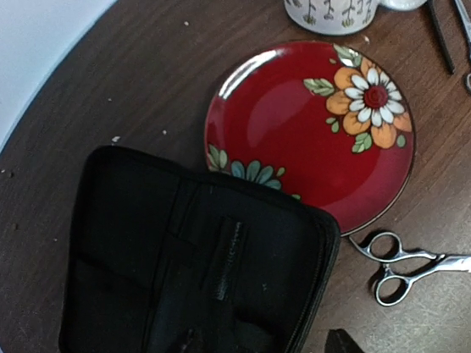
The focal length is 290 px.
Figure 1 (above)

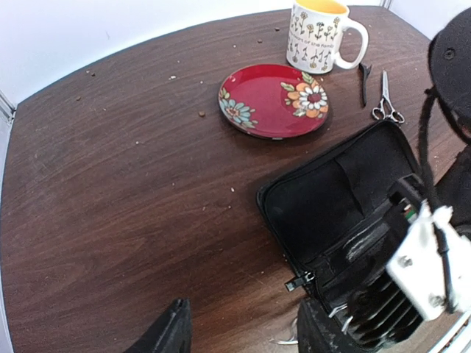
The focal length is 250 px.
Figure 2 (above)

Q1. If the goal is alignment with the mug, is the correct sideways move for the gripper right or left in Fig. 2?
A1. Right

